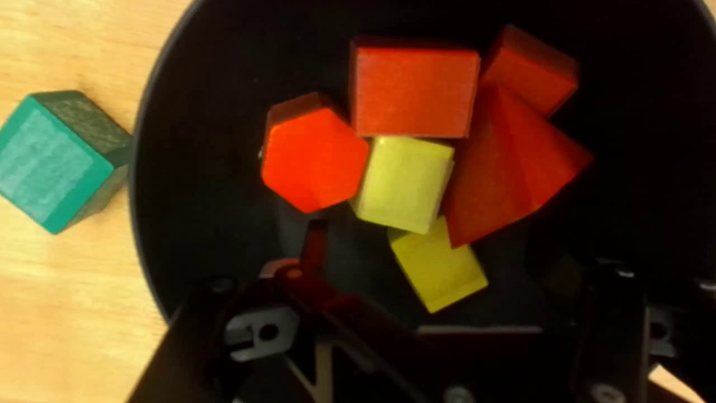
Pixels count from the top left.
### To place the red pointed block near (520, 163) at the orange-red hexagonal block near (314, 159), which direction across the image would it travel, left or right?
Left.

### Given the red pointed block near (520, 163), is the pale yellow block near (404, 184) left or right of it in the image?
Left.

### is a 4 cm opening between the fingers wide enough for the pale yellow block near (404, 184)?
Yes.

